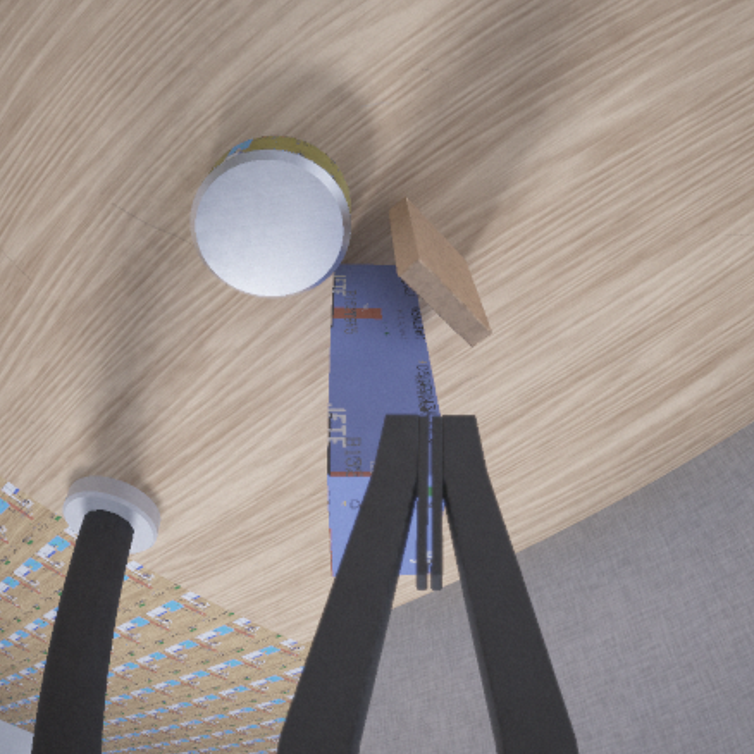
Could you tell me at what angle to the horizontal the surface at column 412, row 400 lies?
90 degrees.
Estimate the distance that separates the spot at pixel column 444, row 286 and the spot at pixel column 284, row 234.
8.8 cm.
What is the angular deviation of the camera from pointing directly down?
39 degrees.
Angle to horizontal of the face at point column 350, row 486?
0 degrees.
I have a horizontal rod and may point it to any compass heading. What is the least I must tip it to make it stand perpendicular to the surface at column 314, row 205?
90 degrees.
